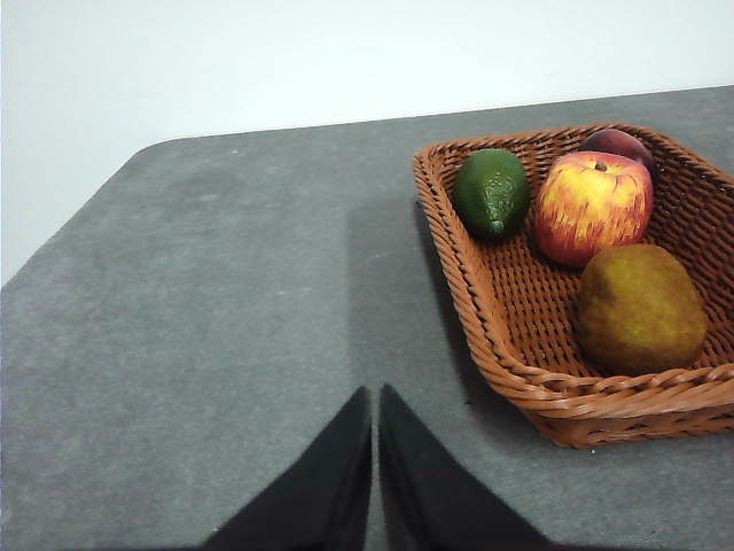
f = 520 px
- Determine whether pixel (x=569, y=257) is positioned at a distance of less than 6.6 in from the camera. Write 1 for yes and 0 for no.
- 0
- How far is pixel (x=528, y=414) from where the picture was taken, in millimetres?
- Depth: 234 mm.
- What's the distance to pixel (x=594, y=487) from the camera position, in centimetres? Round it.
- That's 23 cm.
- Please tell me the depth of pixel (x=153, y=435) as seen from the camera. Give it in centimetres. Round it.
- That's 27 cm.
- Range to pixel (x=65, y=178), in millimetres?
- 717 mm or so.
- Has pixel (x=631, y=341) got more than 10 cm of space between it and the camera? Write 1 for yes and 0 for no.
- 1
